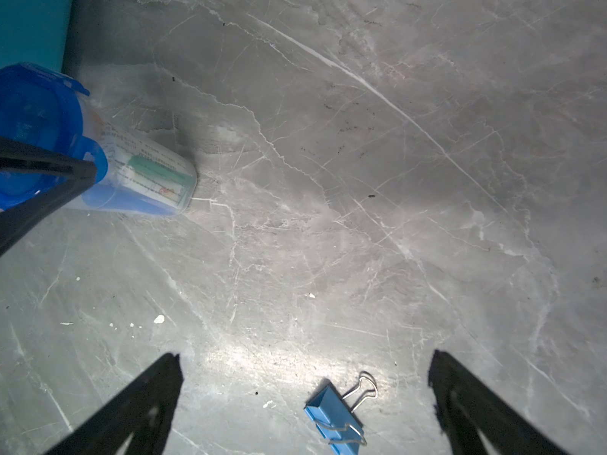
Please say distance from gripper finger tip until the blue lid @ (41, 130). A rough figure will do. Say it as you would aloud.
Twenty centimetres.

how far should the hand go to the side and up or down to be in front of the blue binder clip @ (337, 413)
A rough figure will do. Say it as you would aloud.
Three centimetres right; seventeen centimetres down.

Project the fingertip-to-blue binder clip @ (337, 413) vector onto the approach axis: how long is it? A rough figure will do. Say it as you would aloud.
Seven centimetres.

